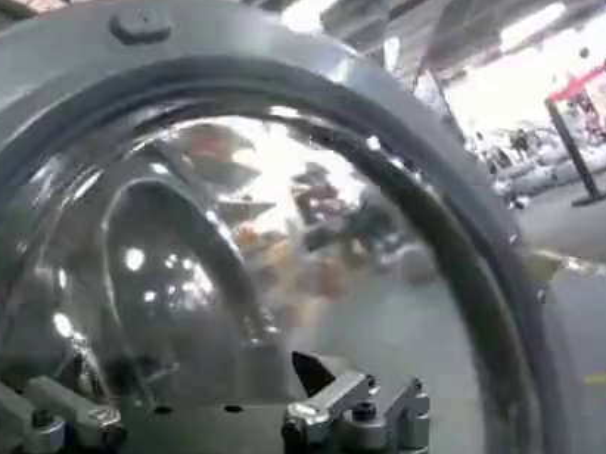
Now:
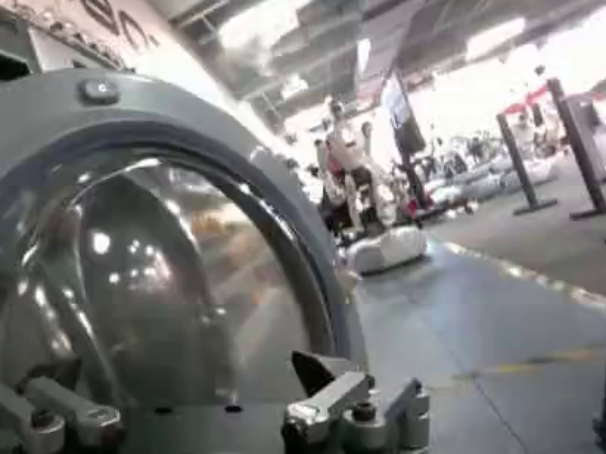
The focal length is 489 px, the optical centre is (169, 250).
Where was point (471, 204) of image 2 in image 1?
[520, 199]
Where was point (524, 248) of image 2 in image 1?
[592, 241]
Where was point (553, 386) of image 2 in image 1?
out of view
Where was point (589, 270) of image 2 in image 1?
out of view
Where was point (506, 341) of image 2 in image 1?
[592, 345]
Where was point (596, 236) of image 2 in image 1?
out of view
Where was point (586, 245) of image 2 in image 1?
out of view
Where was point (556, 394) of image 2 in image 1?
out of view
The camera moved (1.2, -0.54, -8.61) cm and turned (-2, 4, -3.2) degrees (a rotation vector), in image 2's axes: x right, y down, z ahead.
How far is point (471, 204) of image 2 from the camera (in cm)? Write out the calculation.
Same point in image 1: (520, 199)
Lens distortion: small
Without the rotation = (520, 199) rotated by (2, -4, 3.2) degrees = (474, 202)
Disparity in x = 474 - 471 = 3 px, too small to triangulate
Estimated depth ≈ 616.4 cm
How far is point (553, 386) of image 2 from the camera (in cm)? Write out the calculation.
Same point in image 1: out of view, so can't triangulate
Estimated depth ≈ 125.6 cm
